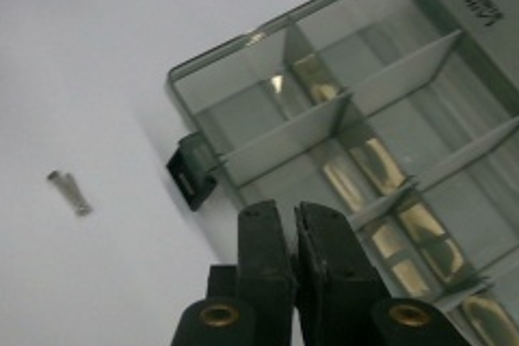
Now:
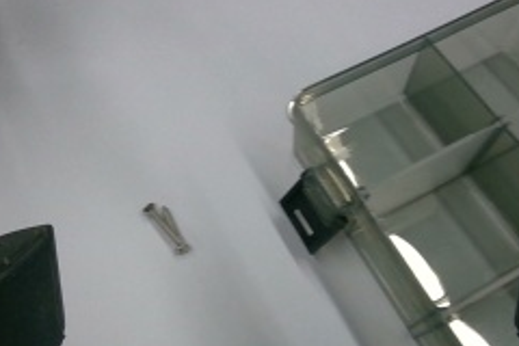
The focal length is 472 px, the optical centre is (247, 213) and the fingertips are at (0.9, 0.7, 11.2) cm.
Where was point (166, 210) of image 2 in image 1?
[69, 177]
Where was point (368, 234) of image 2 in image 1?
[230, 194]
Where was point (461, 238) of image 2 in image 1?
[326, 193]
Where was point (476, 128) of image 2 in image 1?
[329, 98]
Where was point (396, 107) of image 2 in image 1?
[277, 76]
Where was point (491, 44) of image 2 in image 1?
[366, 15]
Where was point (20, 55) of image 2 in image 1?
out of view
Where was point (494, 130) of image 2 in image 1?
[340, 100]
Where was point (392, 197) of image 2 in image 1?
[259, 160]
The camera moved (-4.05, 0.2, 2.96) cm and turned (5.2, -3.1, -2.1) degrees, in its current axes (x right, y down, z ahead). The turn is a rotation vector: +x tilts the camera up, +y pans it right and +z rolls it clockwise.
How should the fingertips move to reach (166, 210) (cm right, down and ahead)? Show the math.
In image 1: (69, 177)
Lens distortion: small
With the camera's turn undone = (69, 177) rotated by (-5.2, 3.1, 2.1) degrees = (99, 214)
Disparity in x = 99 - 166 = -67 px
Pixels from centre = 99 - 247 = -148 px
Depth = (focal length * move right - pixels from centre * move ahead) / disparity = (472 * (-4.05) - (-148) * 2.96) / (-67) = (-1911.6 - (-438.08)) / (-67) = -1473.52 / (-67) = 22.0 cm
Right of the camera = (x - centre x) * depth / focal length = (166 - 247) * 22.0 / 472 = -3.8 cm
Down from the camera = (y - centre y) * depth / focal length = (210 - 213) * 22.0 / 472 = -0.1 cm
Offset = (right, down, depth) - fingertips = (-3.8, -0.1, 22.0) - (0.9, 0.7, 11.2) = (-4.7, -0.8, 10.8) cm
Would the fingertips close on that exact spot? no
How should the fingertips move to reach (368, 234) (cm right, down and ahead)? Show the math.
In image 1: (230, 194)
Lens distortion: small
With the camera's turn undone = (230, 194) rotated by (-5.2, 3.1, 2.1) degrees = (255, 237)
Disparity in x = 255 - 368 = -113 px
Pixels from centre = 255 - 247 = 8 px
Depth = (focal length * move right - pixels from centre * move ahead) / disparity = (472 * (-4.05) - 8 * 2.96) / (-113) = (-1911.6 - 23.68) / (-113) = -1935.28 / (-113) = 17.1 cm
Right of the camera = (x - centre x) * depth / focal length = (368 - 247) * 17.1 / 472 = 4.4 cm
Down from the camera = (y - centre y) * depth / focal length = (234 - 213) * 17.1 / 472 = 0.8 cm
Offset = (right, down, depth) - fingertips = (4.4, 0.8, 17.1) - (0.9, 0.7, 11.2) = (3.5, 0.1, 5.9) cm
Would the fingertips close on that exact spot? no
